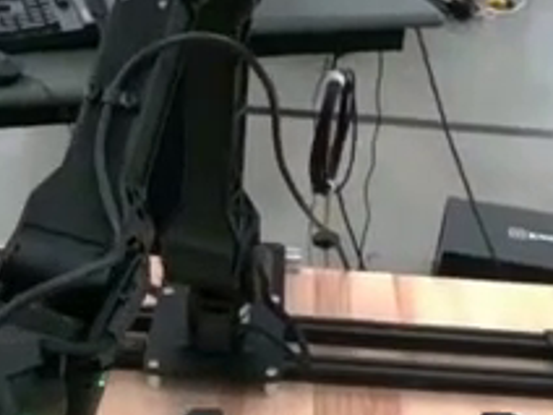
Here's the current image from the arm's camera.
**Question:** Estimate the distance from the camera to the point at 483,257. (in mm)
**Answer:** 2138mm

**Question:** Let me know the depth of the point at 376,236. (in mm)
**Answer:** 2581mm

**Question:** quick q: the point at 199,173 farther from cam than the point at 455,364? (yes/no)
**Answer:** No

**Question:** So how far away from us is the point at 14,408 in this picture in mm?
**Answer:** 407mm

